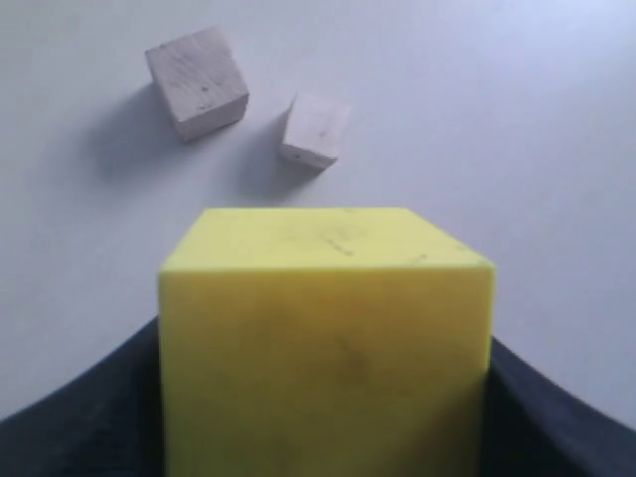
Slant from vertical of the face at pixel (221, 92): 89°
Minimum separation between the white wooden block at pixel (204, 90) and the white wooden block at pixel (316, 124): 1.1 inches
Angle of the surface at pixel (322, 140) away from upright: 88°
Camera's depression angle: 77°
